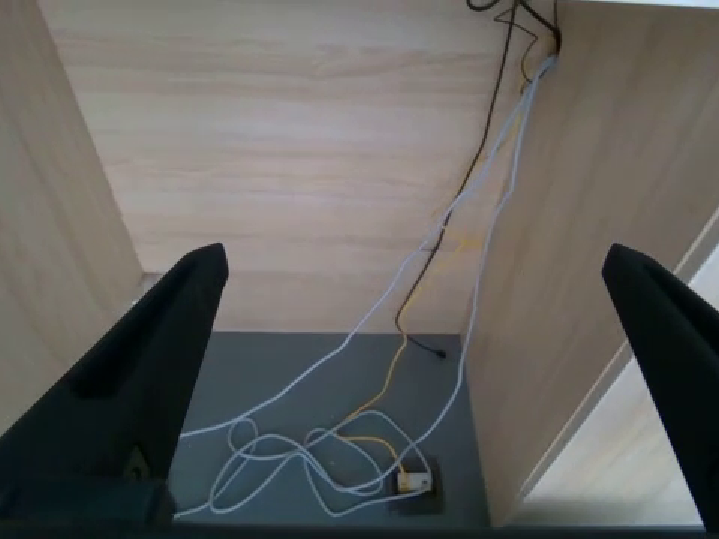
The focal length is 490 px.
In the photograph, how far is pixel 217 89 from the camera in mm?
826

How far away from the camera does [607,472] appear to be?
71.2cm

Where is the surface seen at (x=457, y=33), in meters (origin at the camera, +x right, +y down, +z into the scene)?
(0.148, -0.352, 0.756)

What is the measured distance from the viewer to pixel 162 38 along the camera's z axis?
77.5 cm

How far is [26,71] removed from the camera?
0.722m

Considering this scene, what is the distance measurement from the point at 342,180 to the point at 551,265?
41.1cm

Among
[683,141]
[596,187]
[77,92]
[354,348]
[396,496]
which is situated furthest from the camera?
[354,348]

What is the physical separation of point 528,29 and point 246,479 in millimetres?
957

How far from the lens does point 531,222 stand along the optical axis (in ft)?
2.638

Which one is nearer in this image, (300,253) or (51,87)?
(51,87)

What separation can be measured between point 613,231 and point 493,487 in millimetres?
612

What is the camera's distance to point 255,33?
2.513ft

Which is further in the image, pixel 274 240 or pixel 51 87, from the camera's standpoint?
pixel 274 240

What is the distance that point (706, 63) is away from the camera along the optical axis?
16.94 inches

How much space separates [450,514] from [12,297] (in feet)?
2.734

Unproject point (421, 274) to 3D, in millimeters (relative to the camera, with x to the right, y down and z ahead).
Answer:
(139, 15, 1104)

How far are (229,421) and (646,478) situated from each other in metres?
0.798

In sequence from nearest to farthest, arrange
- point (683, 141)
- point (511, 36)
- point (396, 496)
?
1. point (683, 141)
2. point (511, 36)
3. point (396, 496)

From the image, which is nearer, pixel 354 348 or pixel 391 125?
pixel 391 125

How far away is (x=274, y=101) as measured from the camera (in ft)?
2.749

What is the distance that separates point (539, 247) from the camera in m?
0.766

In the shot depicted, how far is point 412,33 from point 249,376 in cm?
79.7

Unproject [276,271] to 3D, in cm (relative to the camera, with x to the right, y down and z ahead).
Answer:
(-17.8, 0.9, 110.6)
